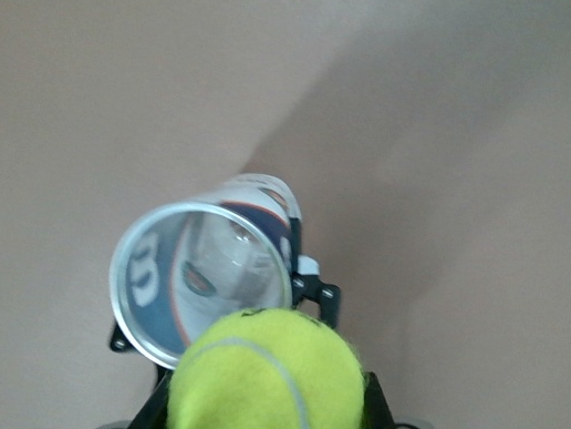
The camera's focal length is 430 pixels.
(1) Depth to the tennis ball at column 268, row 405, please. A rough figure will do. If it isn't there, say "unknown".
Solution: The camera is separated from the tennis ball at column 268, row 405 by 0.11 m.
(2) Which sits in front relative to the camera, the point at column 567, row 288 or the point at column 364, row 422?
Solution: Checking the point at column 567, row 288 against the point at column 364, row 422, the one with less depth is the point at column 364, row 422.
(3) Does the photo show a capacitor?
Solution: no
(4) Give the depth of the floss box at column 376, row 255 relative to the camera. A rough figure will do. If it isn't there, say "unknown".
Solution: unknown
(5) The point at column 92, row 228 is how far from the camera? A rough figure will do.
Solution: Seen from the camera, the point at column 92, row 228 lies at a depth of 0.41 m.
